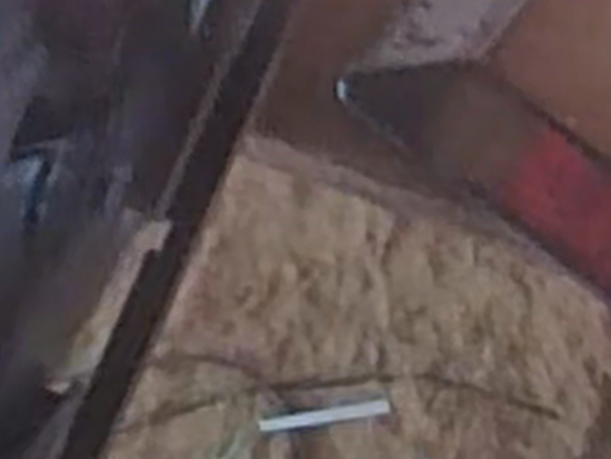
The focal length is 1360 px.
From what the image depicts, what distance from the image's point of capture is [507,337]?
3.887 ft

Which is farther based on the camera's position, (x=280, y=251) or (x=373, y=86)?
(x=280, y=251)

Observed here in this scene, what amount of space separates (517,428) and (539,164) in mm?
733

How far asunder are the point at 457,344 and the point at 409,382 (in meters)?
0.05

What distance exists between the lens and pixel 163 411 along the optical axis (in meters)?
1.22

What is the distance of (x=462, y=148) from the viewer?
0.47 metres

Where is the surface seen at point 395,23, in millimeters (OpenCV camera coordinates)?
(32, -74, 487)

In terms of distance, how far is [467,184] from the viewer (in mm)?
472

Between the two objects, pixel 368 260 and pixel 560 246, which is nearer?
pixel 560 246

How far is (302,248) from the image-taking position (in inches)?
48.47

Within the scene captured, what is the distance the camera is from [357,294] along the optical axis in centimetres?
122.2

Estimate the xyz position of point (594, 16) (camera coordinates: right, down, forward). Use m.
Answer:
(0.104, -0.077, 0.485)

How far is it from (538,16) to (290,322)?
30.08 inches

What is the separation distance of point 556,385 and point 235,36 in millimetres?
795

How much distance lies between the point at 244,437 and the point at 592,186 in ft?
2.57

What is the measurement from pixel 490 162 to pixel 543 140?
2.1 centimetres

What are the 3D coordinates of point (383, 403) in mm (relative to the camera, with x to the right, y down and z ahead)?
(69, 152, 1201)

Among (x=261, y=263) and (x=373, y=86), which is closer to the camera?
(x=373, y=86)

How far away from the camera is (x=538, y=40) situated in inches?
19.00

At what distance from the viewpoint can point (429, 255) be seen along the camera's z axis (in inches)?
47.68

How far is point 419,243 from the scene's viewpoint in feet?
3.98
